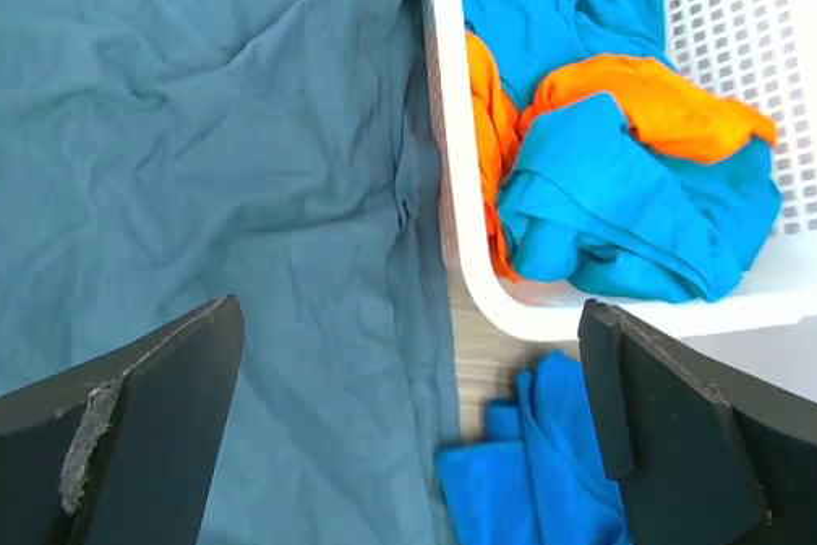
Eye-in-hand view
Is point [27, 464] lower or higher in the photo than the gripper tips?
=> lower
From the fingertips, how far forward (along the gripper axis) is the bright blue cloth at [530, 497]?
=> 38 mm
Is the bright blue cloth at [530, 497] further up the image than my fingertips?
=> no
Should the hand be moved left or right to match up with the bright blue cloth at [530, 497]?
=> right
